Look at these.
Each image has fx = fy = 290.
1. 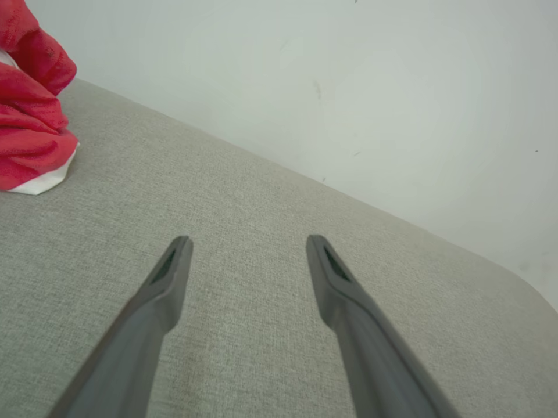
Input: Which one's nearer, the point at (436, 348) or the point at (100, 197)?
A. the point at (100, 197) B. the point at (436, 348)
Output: A
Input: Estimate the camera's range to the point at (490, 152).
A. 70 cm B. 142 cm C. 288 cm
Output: A
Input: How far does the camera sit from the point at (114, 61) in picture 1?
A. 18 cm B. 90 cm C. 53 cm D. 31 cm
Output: C
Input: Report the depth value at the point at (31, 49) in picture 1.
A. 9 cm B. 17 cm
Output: B
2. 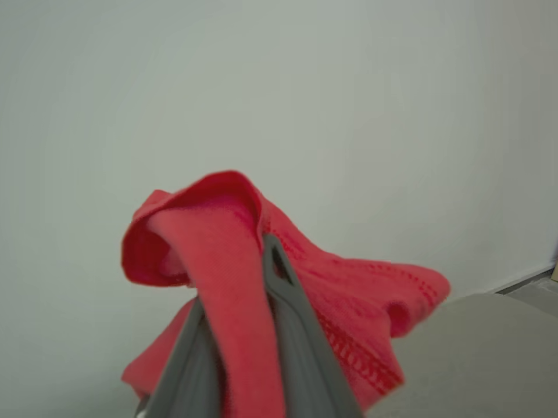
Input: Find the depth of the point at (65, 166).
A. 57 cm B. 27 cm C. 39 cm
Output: C
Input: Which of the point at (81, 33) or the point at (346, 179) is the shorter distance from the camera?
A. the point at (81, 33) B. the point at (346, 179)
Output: A
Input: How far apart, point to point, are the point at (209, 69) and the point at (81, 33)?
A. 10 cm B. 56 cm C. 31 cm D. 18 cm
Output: D
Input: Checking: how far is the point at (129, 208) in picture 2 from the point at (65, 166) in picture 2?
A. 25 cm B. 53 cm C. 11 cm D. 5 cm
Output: C
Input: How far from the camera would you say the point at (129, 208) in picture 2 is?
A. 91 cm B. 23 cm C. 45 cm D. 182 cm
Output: C
